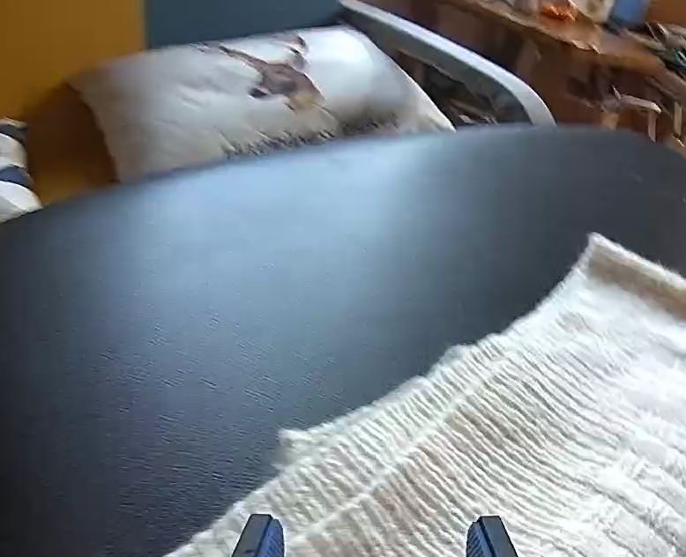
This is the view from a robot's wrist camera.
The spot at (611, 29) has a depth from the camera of 141.4cm.
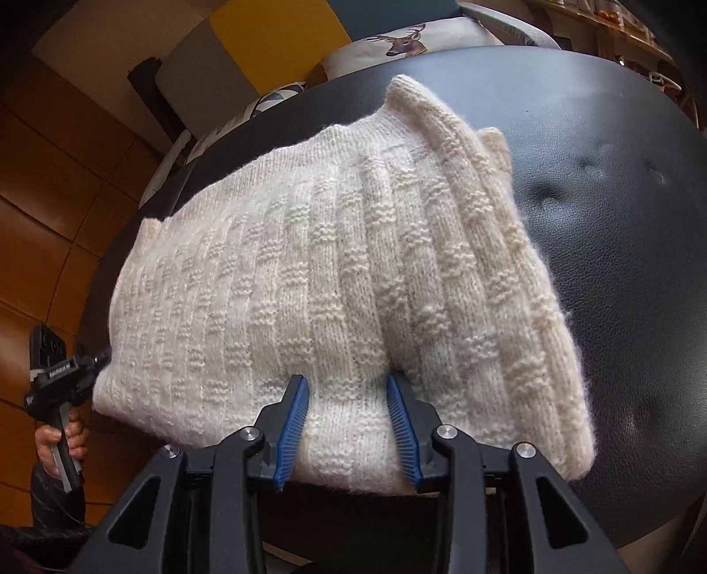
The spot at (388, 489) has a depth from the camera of 8.9cm.
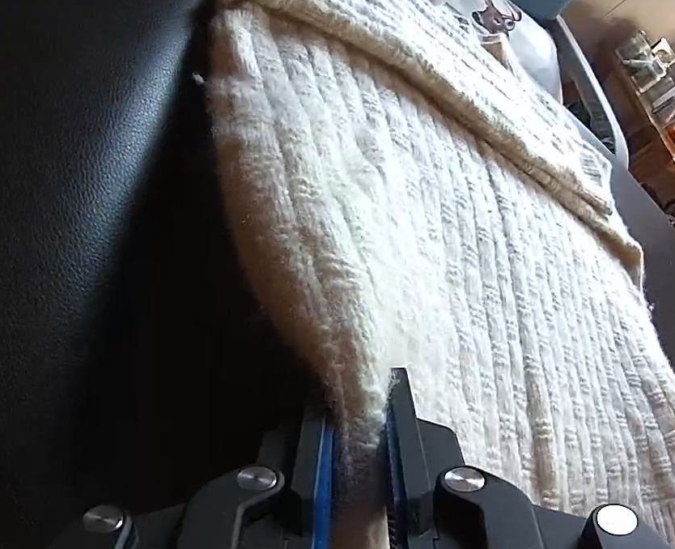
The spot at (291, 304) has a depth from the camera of 12.7cm.
